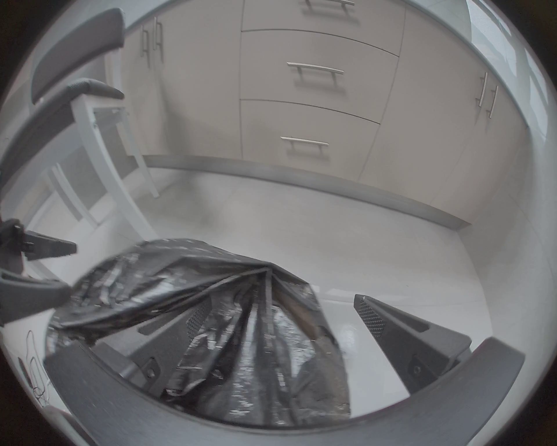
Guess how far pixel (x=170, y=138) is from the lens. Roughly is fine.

around 53 centimeters

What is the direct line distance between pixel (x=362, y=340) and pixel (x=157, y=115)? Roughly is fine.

around 105 centimeters

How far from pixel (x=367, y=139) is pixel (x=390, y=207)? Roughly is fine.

around 38 centimeters

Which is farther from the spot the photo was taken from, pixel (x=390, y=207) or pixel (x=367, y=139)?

pixel (x=390, y=207)

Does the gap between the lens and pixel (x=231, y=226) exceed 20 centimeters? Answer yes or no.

yes

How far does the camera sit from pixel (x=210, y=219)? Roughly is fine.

around 49 centimeters

